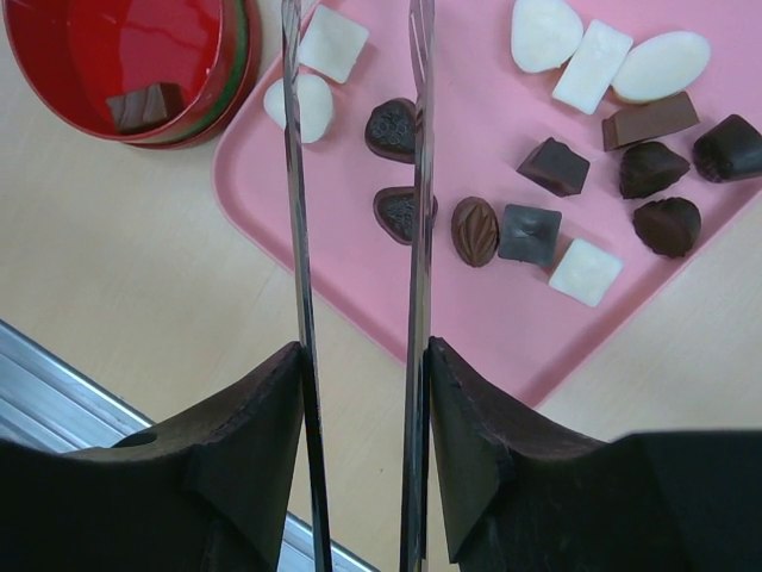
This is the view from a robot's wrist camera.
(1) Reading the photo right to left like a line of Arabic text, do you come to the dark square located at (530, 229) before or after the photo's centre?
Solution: before
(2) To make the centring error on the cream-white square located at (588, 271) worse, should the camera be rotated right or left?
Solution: left
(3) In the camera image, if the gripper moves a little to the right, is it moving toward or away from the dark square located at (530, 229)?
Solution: toward
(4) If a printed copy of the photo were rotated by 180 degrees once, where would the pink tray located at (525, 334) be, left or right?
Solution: left
